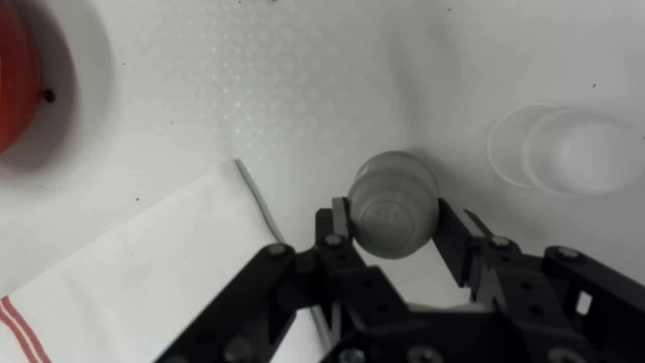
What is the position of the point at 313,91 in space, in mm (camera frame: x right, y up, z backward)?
(-6, 55, -225)

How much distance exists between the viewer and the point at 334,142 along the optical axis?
0.744 feet

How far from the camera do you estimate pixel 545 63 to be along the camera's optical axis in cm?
19.1

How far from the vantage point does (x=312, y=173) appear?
0.767ft

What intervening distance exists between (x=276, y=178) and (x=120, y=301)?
6.36 inches

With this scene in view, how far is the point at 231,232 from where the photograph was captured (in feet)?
0.82

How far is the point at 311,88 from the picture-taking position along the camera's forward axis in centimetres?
22.5

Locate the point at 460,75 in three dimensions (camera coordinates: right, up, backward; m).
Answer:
(0.075, 0.059, -0.202)

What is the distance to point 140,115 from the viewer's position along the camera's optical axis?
0.26 m

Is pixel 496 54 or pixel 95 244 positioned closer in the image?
pixel 496 54

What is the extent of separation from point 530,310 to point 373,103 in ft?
0.49

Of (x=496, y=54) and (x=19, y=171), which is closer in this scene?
(x=496, y=54)

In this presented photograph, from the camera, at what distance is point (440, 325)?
0.09m

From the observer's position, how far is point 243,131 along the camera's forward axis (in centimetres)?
24.1

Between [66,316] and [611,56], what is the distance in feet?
1.33

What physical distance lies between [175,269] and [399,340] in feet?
0.74

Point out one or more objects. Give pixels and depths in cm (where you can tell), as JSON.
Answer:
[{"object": "small clear cup", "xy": [589, 152]}, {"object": "salt cellar", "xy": [393, 212], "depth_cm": 15.2}]

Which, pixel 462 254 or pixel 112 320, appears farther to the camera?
pixel 112 320
